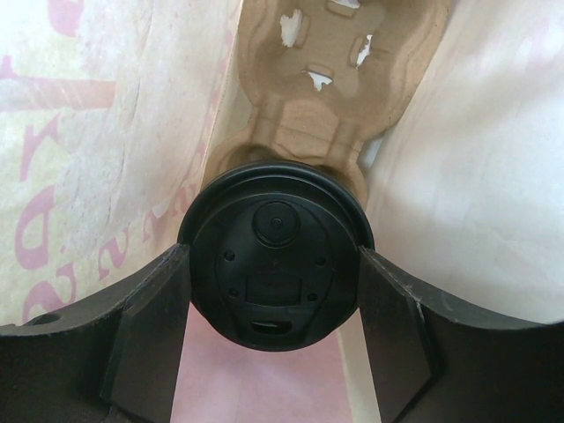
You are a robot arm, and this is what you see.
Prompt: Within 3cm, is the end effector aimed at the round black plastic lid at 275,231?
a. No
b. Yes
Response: b.

